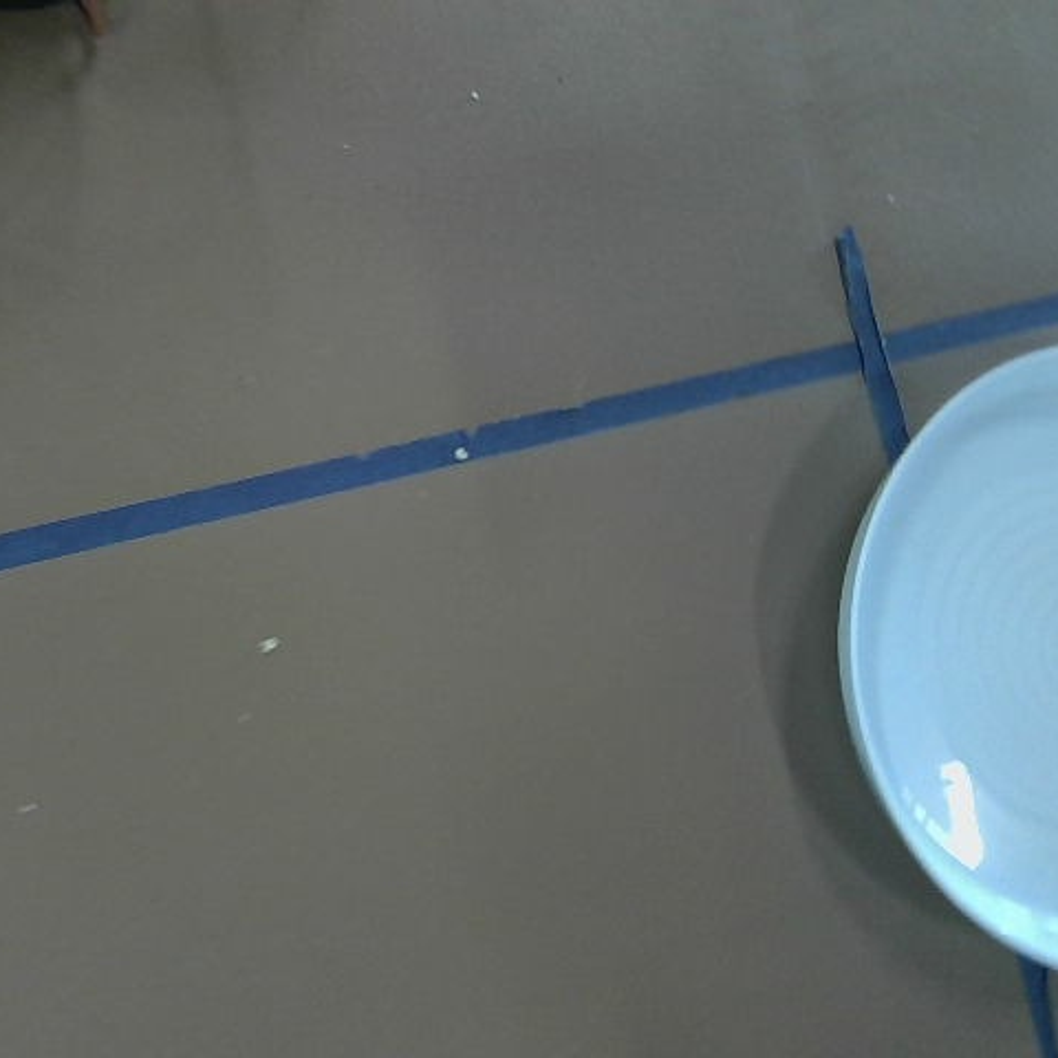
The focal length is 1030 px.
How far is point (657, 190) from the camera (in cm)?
32.0
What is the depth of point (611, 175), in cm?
31.8
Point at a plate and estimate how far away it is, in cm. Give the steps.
Pixel: (964, 583)
Edges: (962, 391), (962, 909)
Apparent span = 909 - 391 = 518 px
Actual span ≈ 15.1 cm
Depth = focal length * actual span / apparent span = 1030 * 15.1 / 518 = 30.0 cm
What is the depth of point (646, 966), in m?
0.298
